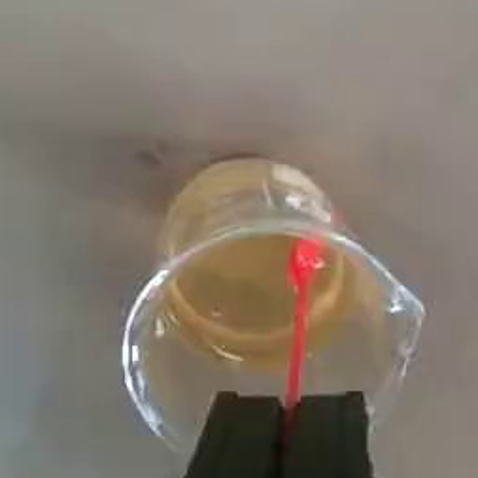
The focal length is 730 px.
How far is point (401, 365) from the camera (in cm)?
20.6
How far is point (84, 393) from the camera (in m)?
0.296
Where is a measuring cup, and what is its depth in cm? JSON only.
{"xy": [210, 318], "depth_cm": 26.9}
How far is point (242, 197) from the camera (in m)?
0.225
